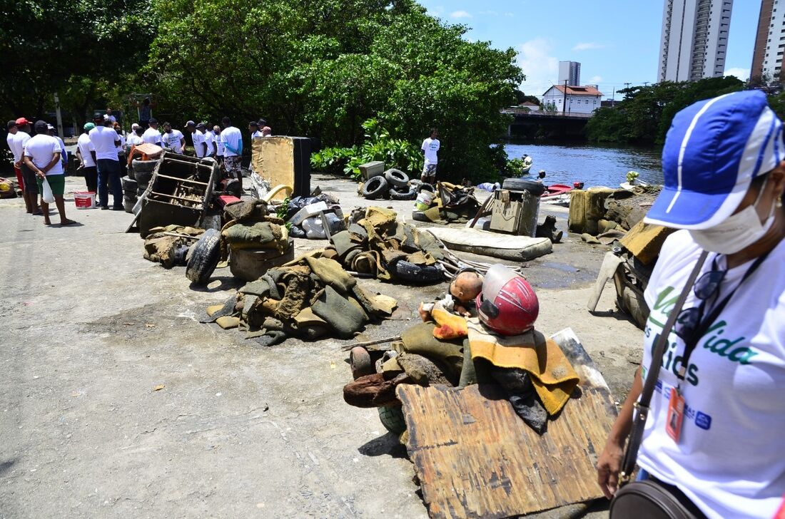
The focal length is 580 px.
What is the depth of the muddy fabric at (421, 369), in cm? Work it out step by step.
Edges: (397, 357), (452, 386)
True span ≈ 39.8 cm
Span in the image = √((452 − 397)² + (386 − 357)²) = 62 px
Depth = focal length × true span ÷ span in the image = 580 × 39.8 ÷ 62 = 372.3 cm
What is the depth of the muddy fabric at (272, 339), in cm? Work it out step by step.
Edges: (257, 341), (286, 334)
True span ≈ 28.6 cm
Span in the image = √((286 − 257)² + (341 − 334)²) = 30 px
Depth = focal length × true span ÷ span in the image = 580 × 28.6 ÷ 30 = 552.9 cm
